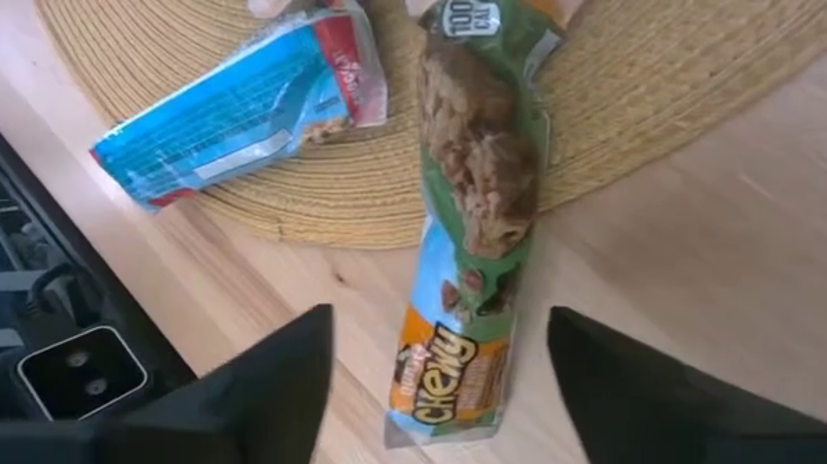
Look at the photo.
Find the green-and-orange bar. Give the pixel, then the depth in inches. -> x=471, y=263, 4 inches
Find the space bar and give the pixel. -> Not in view.
